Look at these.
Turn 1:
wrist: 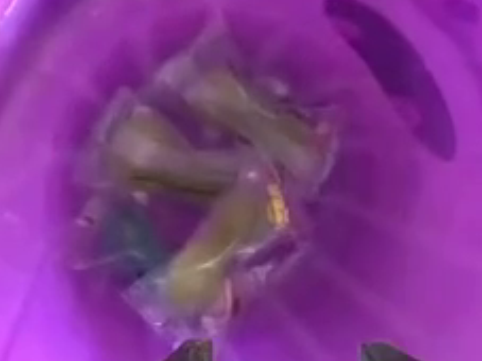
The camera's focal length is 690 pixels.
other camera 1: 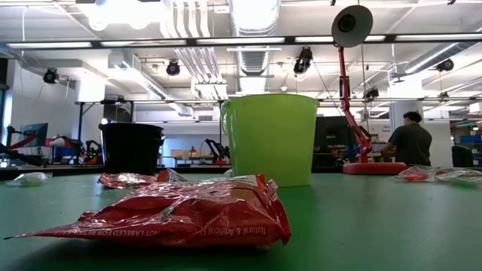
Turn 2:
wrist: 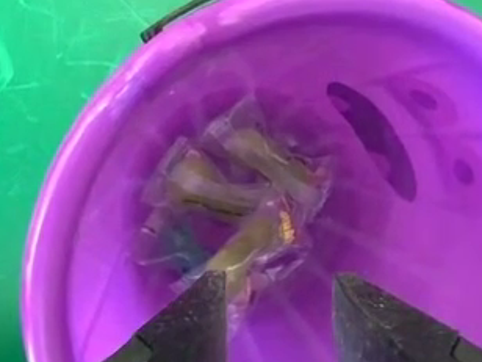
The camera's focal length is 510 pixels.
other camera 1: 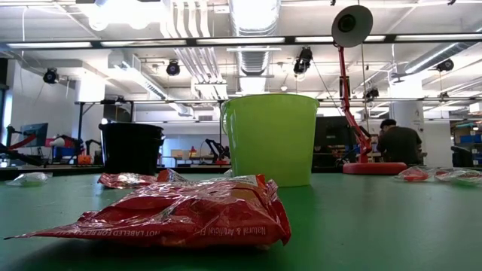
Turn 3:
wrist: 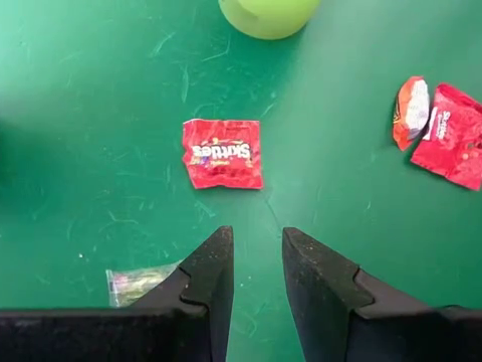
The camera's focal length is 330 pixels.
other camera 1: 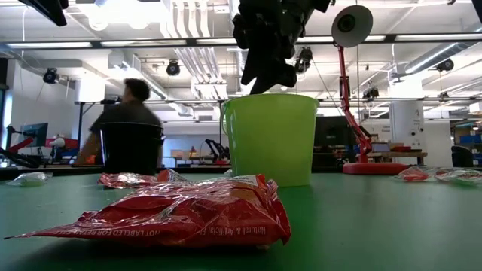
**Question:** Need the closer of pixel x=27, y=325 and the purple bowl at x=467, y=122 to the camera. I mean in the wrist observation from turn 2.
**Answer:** pixel x=27, y=325

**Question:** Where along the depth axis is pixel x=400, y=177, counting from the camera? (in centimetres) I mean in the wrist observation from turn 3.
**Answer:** 34.7 cm

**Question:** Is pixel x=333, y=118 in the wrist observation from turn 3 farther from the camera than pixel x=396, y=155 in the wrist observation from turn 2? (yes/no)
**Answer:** yes

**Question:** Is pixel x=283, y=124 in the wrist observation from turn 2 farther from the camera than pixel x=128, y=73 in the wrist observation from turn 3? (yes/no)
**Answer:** no

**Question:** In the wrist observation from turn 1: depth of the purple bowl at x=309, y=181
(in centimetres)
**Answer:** 25.2 cm

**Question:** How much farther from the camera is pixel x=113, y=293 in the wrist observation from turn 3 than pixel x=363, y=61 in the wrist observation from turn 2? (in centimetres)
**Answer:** 12.5 cm

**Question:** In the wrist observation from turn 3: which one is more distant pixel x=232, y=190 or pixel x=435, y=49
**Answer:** pixel x=435, y=49

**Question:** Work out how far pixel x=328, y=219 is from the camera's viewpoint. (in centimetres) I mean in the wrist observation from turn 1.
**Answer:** 25.9 cm

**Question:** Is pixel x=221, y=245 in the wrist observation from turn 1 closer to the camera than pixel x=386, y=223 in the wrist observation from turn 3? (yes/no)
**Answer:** yes

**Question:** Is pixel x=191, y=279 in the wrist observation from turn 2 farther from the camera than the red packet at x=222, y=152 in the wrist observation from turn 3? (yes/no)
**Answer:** no

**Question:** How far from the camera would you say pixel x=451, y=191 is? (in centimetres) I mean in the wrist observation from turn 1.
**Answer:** 21.6 cm

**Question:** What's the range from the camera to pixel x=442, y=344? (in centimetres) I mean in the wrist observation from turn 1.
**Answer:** 20.0 cm

